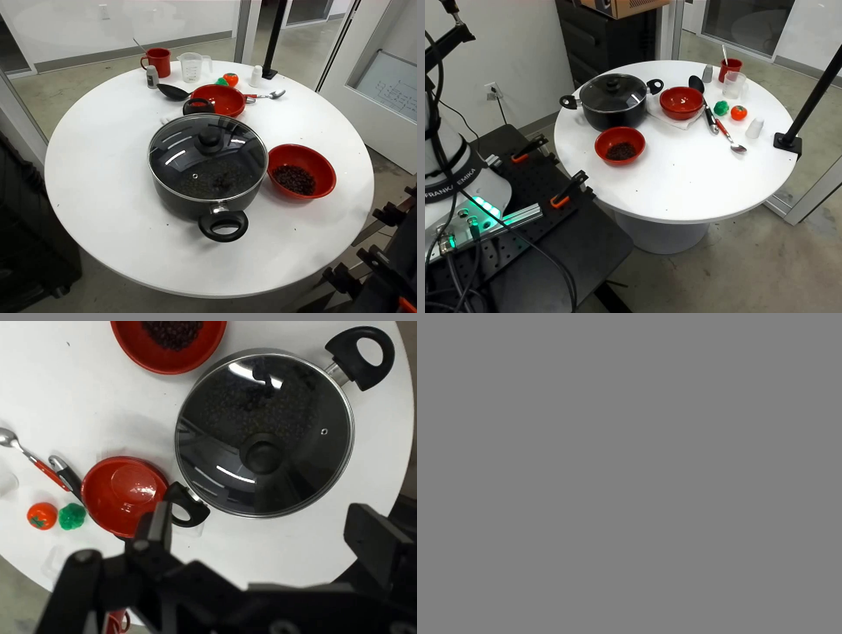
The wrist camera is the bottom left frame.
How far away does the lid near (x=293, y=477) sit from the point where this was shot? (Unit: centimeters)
50.3 cm
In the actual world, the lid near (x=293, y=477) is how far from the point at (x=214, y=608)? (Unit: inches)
17.4 in
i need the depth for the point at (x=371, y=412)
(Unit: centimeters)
52.9 cm
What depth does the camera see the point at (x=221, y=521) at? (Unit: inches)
25.7 in
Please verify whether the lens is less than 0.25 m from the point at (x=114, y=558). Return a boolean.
true
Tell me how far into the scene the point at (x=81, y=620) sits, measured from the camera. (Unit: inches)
3.2 in
